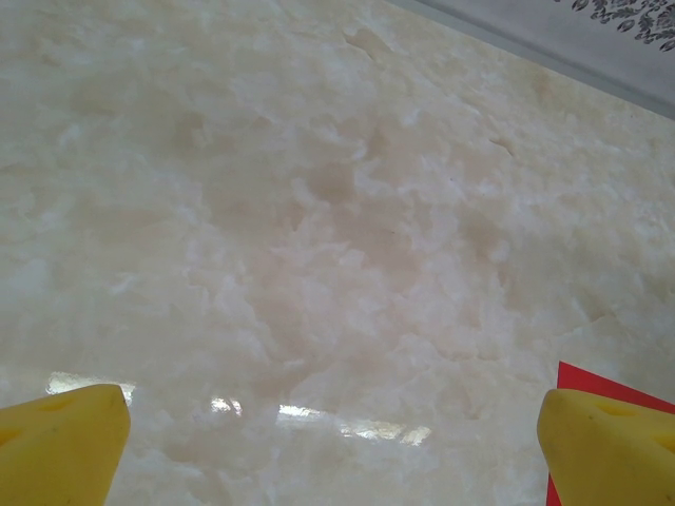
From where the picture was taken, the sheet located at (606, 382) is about 348 mm away.
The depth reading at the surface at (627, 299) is 379 mm.
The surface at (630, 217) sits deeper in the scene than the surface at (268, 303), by 131 mm.
